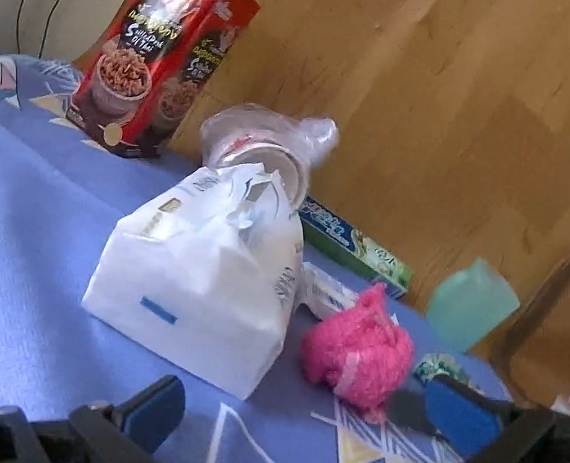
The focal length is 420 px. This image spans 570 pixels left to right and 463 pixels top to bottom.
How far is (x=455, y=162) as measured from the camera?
505 mm

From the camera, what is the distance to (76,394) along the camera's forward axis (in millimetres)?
128

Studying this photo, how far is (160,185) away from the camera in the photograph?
0.353m

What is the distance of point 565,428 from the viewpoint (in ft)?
0.229

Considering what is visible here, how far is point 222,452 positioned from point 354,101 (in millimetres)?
450

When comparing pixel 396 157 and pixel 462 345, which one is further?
pixel 396 157

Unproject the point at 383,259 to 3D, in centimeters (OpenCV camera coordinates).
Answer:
(11.6, 3.2, 48.7)

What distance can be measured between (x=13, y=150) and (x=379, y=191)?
1.379 ft

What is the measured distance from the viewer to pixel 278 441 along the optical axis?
16.7cm

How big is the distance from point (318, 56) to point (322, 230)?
0.722ft

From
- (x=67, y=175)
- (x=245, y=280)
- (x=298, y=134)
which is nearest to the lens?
(x=245, y=280)

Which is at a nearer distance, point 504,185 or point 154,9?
point 154,9

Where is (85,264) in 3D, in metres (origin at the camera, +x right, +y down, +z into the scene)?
(-0.099, 0.014, 0.192)

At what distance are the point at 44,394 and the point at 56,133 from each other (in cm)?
26.0

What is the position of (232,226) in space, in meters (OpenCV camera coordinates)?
(-0.021, -0.002, 0.166)

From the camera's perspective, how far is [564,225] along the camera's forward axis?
50.4cm

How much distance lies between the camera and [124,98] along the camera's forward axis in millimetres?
340

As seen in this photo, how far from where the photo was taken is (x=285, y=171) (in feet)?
1.247

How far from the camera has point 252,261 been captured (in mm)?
168

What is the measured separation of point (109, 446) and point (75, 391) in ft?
0.232

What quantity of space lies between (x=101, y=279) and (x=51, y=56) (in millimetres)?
507

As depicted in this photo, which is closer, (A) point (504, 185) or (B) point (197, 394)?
(B) point (197, 394)

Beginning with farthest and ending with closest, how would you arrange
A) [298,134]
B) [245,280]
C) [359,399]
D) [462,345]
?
[462,345] > [298,134] > [359,399] > [245,280]
